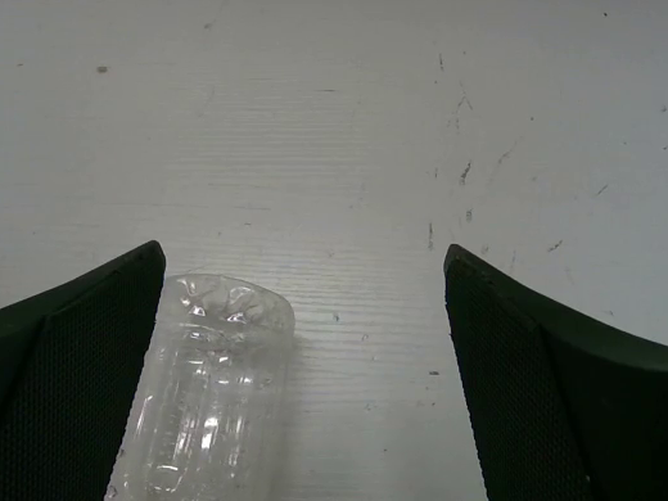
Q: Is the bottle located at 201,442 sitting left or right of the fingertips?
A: Left
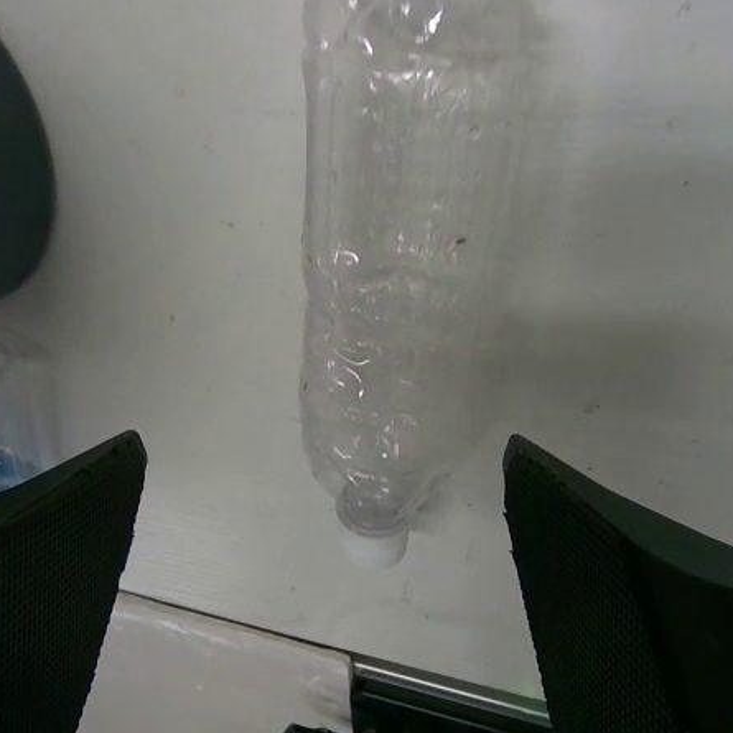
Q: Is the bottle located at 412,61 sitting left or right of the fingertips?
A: Right
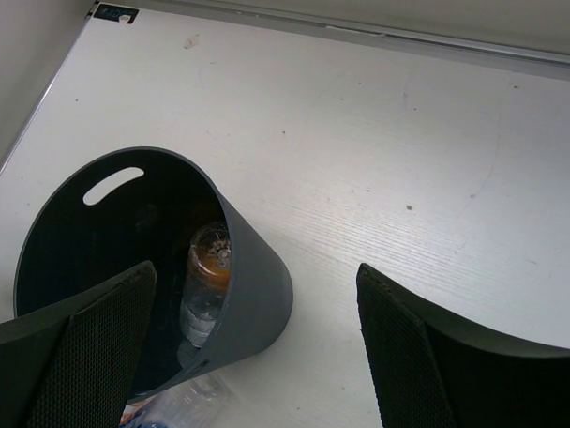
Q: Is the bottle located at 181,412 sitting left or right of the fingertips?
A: Left
